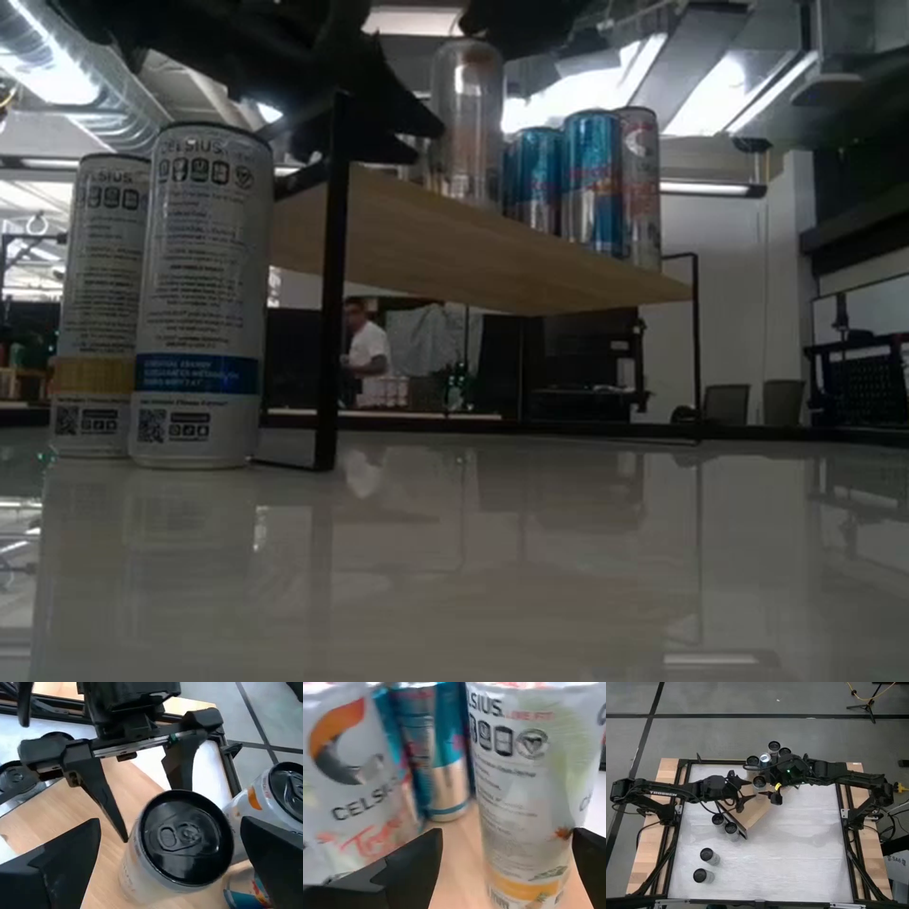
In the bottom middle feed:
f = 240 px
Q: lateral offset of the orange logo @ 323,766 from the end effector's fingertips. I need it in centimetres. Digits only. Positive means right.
-7.2
